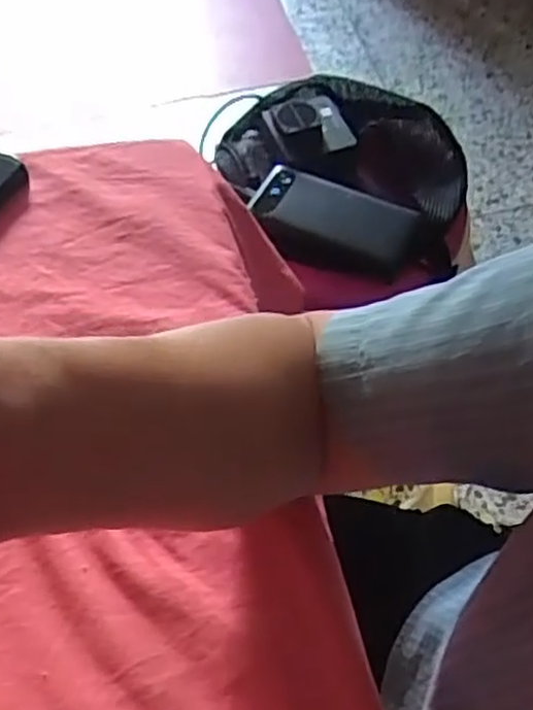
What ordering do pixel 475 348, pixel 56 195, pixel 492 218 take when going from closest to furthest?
pixel 475 348, pixel 56 195, pixel 492 218

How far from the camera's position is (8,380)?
0.19 metres

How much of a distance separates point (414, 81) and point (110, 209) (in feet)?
5.54

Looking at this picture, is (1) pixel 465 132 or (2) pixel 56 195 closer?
(2) pixel 56 195

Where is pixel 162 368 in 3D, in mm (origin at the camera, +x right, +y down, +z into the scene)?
(-40, 5, 284)

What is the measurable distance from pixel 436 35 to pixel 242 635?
2.15 metres

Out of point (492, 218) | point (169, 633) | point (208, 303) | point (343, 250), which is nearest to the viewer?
point (169, 633)

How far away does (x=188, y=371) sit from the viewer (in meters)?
0.30

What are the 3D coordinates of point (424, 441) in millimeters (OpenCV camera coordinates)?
(71, 39, 332)

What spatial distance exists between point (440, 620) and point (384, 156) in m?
0.44

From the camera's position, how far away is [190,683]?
15.07 inches

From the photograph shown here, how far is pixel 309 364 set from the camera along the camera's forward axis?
0.37 m

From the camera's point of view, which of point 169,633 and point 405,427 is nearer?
point 405,427

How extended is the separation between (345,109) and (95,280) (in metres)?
0.38

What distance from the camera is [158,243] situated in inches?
22.12

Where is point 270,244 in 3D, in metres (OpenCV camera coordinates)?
(0.003, -0.094, 0.648)

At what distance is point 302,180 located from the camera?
2.369ft

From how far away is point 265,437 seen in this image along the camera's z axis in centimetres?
34.5

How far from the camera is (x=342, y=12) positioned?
7.877ft

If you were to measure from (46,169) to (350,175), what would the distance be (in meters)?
0.29

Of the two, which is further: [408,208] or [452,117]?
[452,117]

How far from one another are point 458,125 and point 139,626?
1796mm

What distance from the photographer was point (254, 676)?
0.39 m
